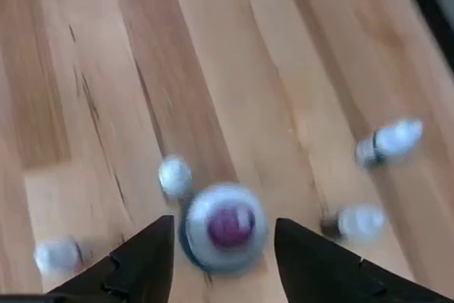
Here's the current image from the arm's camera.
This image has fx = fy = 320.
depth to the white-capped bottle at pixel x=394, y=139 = 18.1cm
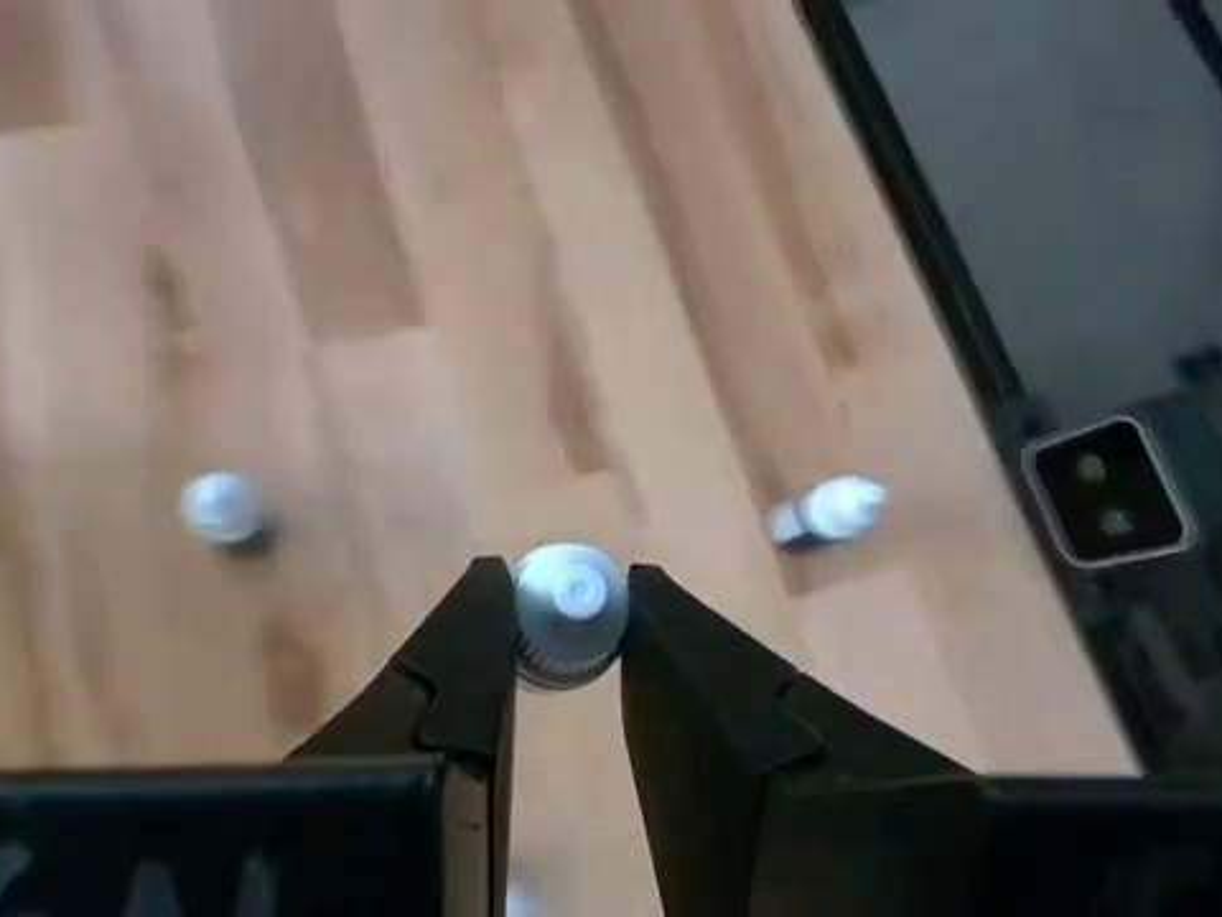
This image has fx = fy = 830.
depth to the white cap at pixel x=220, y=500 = 21.0cm
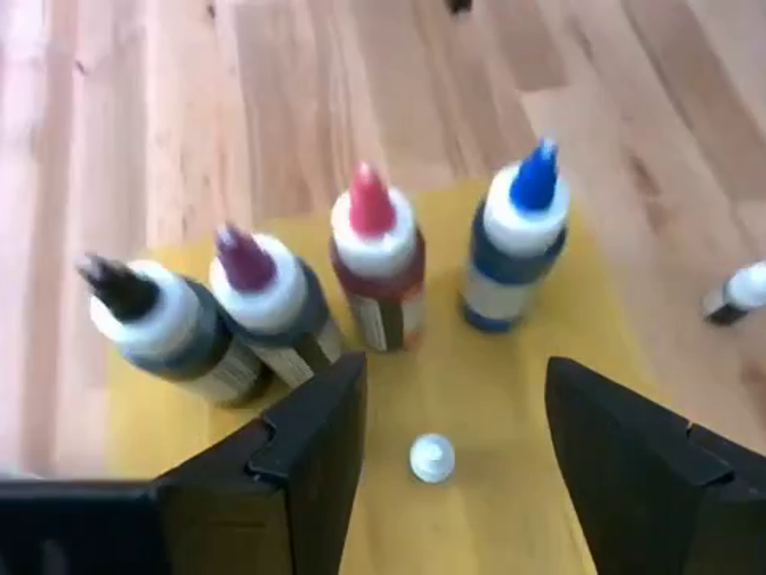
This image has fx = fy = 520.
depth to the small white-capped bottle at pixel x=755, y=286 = 22.1cm
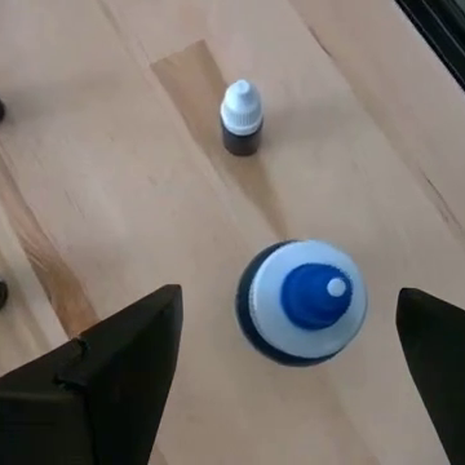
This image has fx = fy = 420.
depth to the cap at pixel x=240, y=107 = 16.3cm
